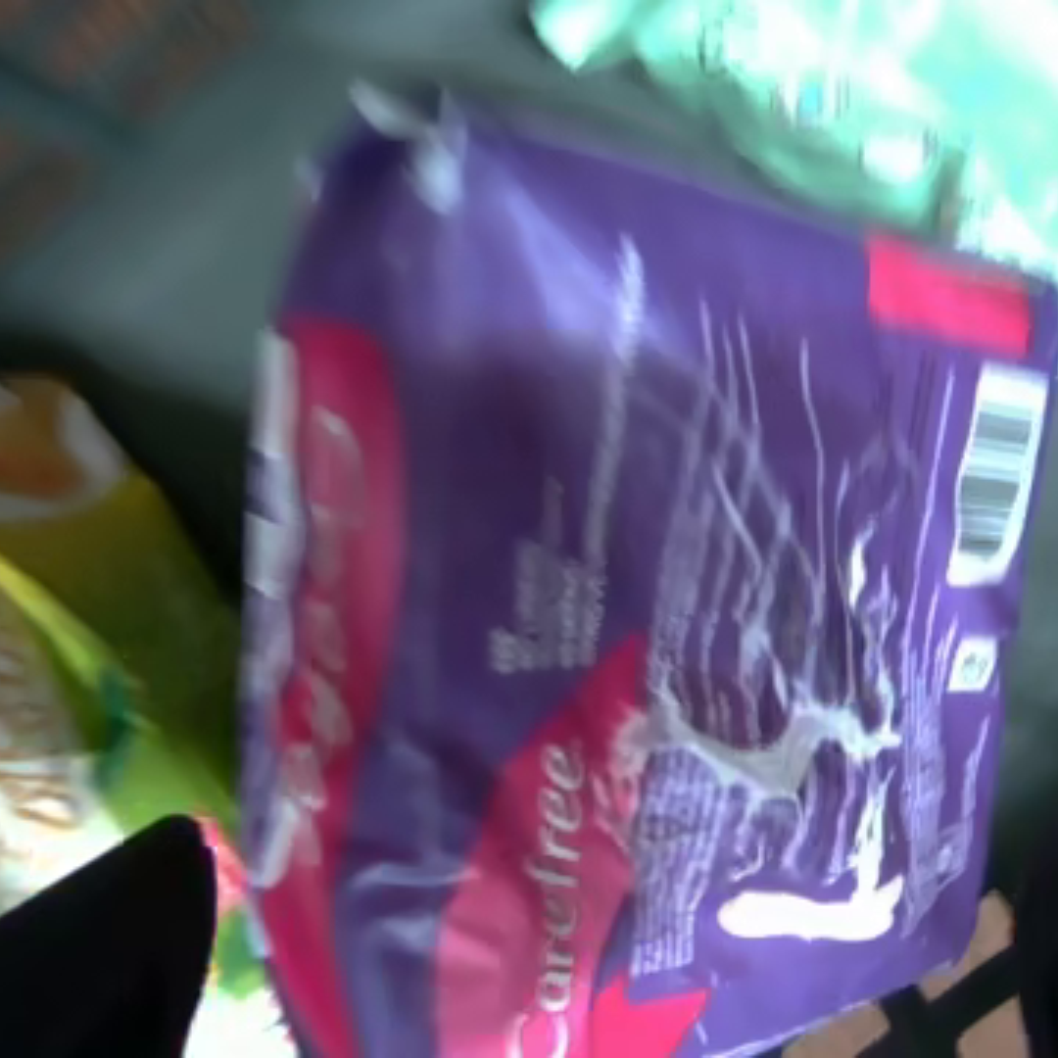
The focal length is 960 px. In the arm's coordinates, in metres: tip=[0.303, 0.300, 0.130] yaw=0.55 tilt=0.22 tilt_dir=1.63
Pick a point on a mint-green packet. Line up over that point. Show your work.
Mint-green packet: at (1053, 130)
Where the gripper would land: (538, 558)
Gap right in the picture: about 0.089 m
Gap up in the picture: about 0.084 m
Picture right, in the arm's axes = (cos(yaw), sin(yaw)) = (cos(0.55), sin(0.55)) = (0.853, 0.523)
Picture up, in the arm's axes = (-sin(yaw), cos(yaw)) = (-0.523, 0.853)
Move = gap right * picture right + gap up * picture up = 0.089 * (0.853, 0.523) + 0.084 * (-0.523, 0.853) = (0.032, 0.118) m
New position = tip + move = (0.303, 0.300) + (0.032, 0.118) = (0.335, 0.418) m
Distance to move = sqrt(0.032^2 + 0.118^2) = 0.122 m
Lined up before the move (within 0.02 m)? 0.122 >= 0.02, so no
